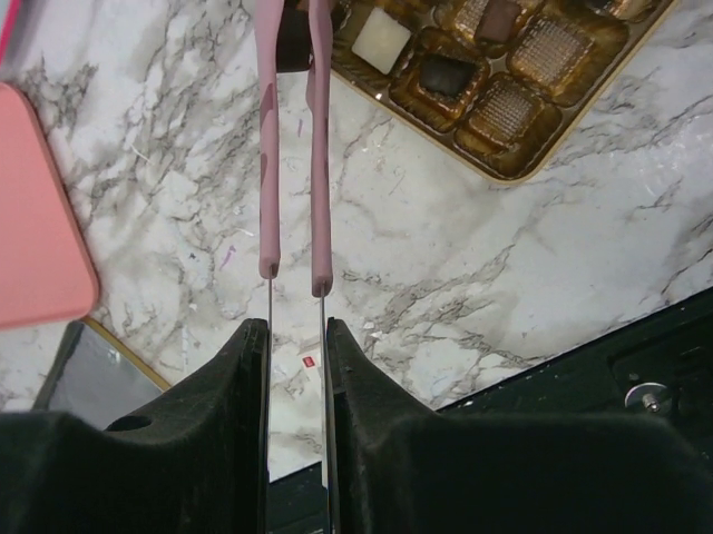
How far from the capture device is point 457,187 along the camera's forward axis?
32.2 cm

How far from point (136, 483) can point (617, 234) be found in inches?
12.58

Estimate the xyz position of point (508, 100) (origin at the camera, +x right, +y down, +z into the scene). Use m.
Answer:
(0.088, -0.097, 0.289)

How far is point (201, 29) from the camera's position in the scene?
33.6 cm

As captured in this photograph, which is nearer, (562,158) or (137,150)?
(562,158)

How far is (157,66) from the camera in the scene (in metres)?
0.354

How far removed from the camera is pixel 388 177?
33.3 cm

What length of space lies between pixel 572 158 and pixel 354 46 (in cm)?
14.6

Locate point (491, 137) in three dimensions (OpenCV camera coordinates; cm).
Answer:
(8.1, -7.8, 29.9)

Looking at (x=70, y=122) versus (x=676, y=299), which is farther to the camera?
(x=70, y=122)

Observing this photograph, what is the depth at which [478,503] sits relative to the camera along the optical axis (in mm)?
31

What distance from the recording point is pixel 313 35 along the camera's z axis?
16.5cm

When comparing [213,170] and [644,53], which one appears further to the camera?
[213,170]

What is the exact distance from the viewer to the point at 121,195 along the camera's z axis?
0.399 metres

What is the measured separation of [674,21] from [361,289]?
239 mm

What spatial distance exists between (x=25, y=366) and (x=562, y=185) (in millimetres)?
555

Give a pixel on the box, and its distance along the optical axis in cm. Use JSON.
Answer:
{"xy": [500, 172], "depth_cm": 27.2}

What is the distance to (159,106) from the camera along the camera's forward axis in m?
0.364
